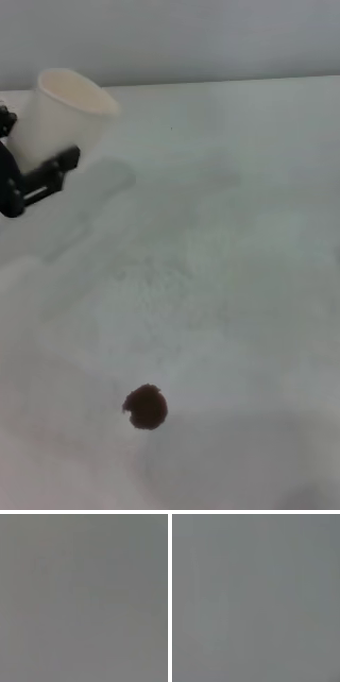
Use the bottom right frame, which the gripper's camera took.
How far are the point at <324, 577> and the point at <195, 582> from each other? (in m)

0.257

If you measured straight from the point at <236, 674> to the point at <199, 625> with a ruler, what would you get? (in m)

0.084

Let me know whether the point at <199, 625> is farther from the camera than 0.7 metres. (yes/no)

No.

